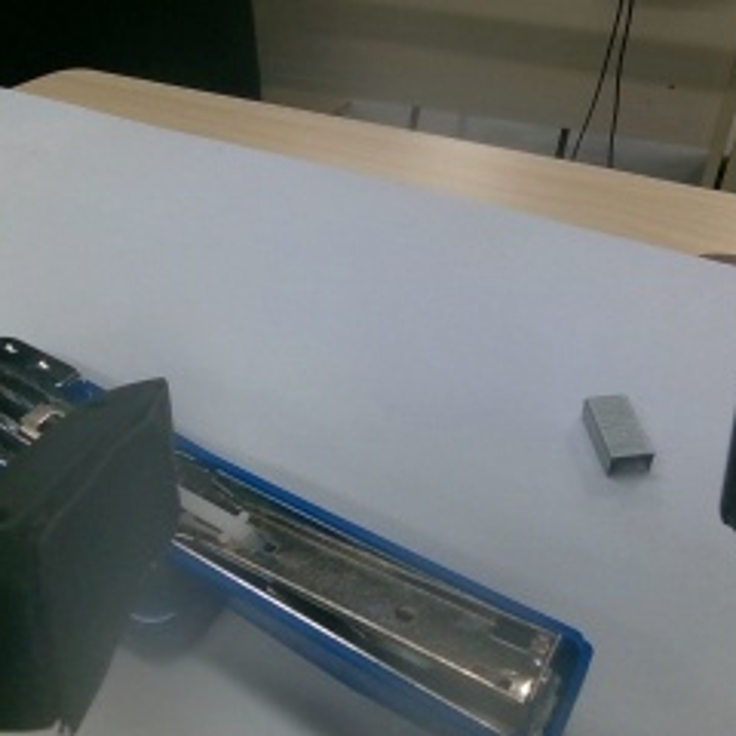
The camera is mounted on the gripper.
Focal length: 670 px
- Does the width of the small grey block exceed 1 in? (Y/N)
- N.
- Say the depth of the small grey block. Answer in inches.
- ~7.4 in.
